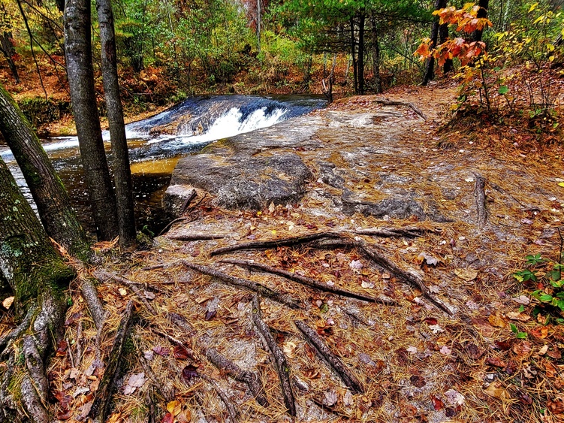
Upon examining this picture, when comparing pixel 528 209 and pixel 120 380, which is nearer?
pixel 120 380

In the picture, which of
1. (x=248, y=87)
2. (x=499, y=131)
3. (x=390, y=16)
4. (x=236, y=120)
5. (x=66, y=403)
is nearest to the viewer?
(x=66, y=403)

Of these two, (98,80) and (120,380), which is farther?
(98,80)

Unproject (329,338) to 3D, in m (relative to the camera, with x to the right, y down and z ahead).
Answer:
(0.35, 0.93, 2.18)

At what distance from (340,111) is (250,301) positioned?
818cm

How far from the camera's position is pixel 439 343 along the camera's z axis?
2053mm

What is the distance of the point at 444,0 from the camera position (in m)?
10.3

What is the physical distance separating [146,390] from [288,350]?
0.90 m

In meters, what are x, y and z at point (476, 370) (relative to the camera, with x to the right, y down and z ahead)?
(1.26, 1.03, 1.86)

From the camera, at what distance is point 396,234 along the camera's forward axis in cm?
307

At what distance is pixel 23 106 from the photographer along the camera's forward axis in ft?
43.4

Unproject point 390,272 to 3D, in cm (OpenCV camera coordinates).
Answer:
(100, 56, 269)

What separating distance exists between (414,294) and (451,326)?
37 centimetres

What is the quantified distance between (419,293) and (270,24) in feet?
95.1

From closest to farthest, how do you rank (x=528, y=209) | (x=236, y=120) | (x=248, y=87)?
1. (x=528, y=209)
2. (x=236, y=120)
3. (x=248, y=87)

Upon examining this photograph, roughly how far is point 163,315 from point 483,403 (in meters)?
2.25

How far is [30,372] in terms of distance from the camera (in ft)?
6.31

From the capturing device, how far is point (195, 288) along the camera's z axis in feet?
8.88

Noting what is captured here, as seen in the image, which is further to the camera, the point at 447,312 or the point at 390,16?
the point at 390,16

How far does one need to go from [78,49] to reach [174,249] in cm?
201

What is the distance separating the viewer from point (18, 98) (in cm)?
1350

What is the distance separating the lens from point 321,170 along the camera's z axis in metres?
4.63

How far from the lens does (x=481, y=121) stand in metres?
5.01
